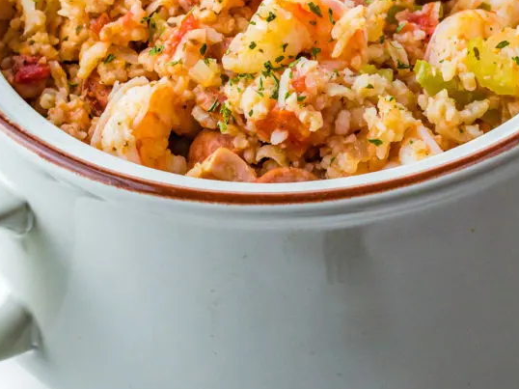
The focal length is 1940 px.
So is the cooked shrimp at (295, 31) further from the camera than 20 centimetres, would you say? Yes or no? -> yes
Could you estimate how far the diced celery at (440, 84) is from the camera? -> 57.4 centimetres
Tell me: the spot at (48, 34) or the spot at (407, 259), which is nearer the camera? -> the spot at (407, 259)
For this image, determine the depth of the spot at (337, 153). -> 55.8 centimetres
